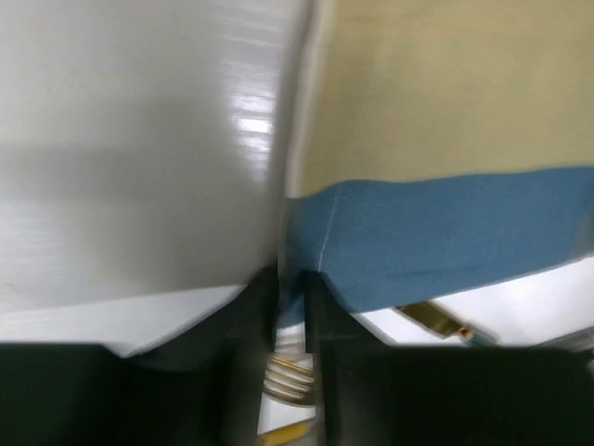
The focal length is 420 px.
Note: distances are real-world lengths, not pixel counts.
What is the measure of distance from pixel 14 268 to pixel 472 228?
161mm

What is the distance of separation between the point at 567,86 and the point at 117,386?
0.16 m

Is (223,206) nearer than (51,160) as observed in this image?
No

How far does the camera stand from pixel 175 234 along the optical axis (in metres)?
0.12

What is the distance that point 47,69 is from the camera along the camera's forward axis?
3.09 inches

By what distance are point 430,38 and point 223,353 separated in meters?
0.09

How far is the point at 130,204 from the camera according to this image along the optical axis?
0.345ft

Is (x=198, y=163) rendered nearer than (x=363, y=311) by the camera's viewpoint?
Yes

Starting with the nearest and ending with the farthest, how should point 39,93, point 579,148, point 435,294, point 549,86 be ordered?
1. point 39,93
2. point 549,86
3. point 579,148
4. point 435,294

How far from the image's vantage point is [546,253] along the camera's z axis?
0.717ft

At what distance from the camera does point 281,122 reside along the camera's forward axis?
10.7 cm

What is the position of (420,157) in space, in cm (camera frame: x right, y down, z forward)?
(4.0, -2.1, 13.4)

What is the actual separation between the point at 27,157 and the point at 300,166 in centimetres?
6.5

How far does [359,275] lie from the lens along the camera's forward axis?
0.531 ft

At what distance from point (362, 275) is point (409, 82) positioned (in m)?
0.08

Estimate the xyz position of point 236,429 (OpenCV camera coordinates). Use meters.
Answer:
(-0.014, 0.047, 0.094)

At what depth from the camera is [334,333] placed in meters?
0.09

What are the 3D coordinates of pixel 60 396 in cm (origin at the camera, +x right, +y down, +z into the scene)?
(-2.0, 1.5, 3.5)

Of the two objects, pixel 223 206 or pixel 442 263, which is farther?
pixel 442 263

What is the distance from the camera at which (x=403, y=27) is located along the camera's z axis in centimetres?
10.2

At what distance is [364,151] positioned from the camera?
12.3 cm

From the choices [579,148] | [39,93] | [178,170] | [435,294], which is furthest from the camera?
[435,294]

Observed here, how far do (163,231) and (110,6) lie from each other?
0.06 meters
